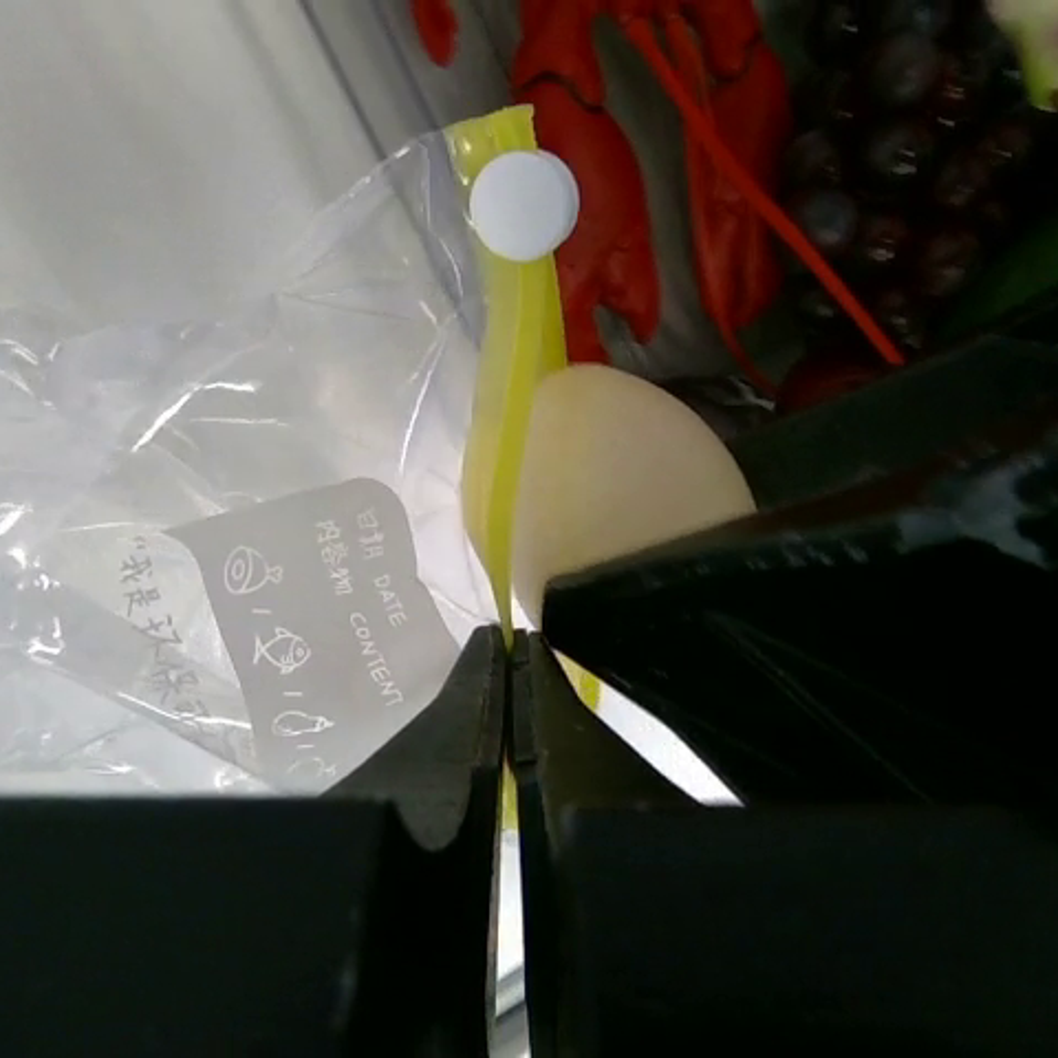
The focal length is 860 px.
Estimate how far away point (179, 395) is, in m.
0.250
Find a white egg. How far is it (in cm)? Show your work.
Position in the image: (624, 472)
Opposite edges: (517, 514), (698, 419)
Apparent size = sqrt((698 - 517)^2 + (514 - 419)^2) = 204 px
Actual size ≈ 3.7 cm
Depth = focal length * actual size / apparent size = 860 * 3.7 / 204 = 15.6 cm
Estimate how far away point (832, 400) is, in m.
0.147
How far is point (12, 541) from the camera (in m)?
0.250
